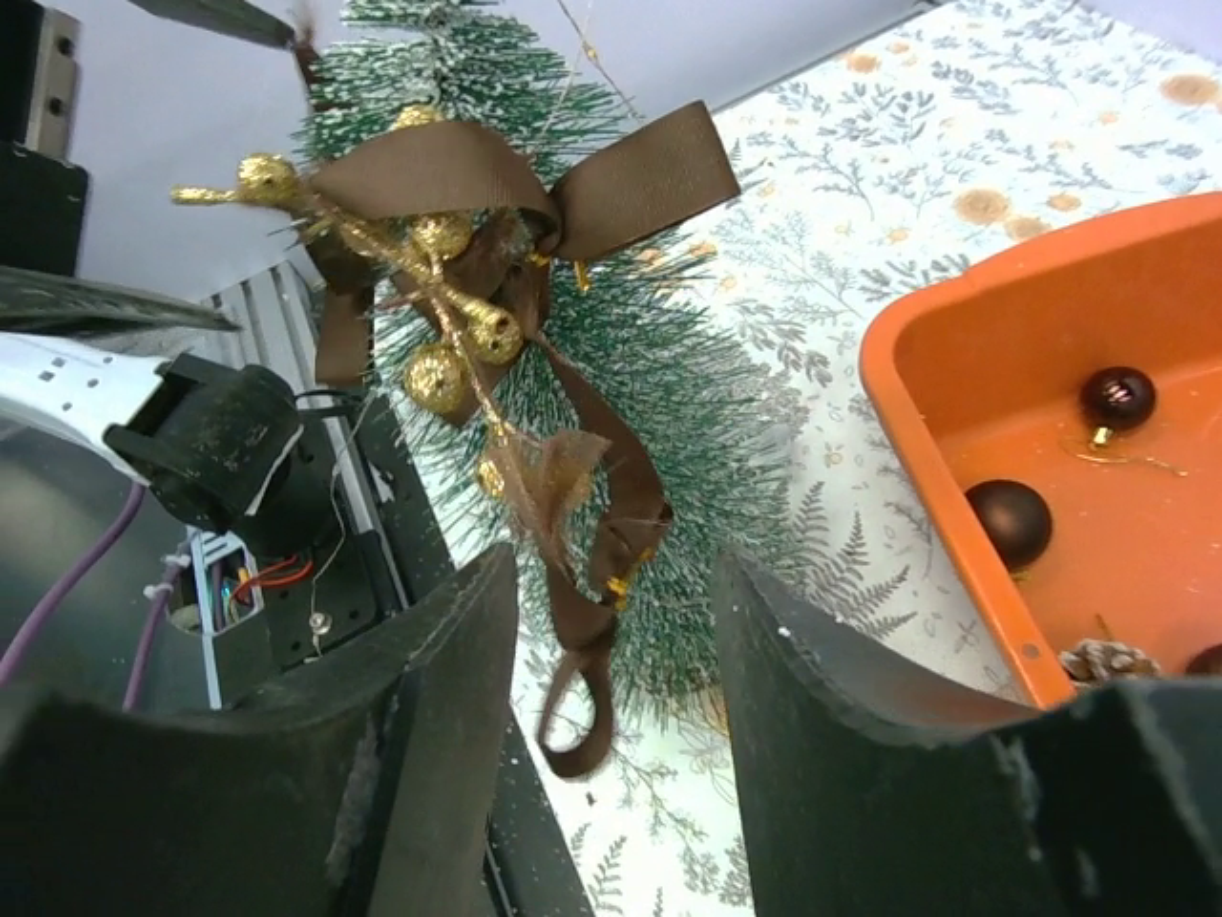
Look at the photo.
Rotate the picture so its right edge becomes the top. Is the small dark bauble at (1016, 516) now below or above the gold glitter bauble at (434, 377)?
Above.

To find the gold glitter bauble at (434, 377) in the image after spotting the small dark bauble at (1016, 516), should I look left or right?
Left.

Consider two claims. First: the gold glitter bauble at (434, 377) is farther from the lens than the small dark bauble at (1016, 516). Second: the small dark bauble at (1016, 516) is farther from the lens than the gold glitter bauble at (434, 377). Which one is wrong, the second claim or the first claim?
The first claim.

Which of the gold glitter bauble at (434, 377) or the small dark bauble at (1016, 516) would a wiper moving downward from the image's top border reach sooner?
The gold glitter bauble.

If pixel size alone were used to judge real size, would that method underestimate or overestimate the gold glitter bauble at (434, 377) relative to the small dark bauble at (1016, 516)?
Overestimate.

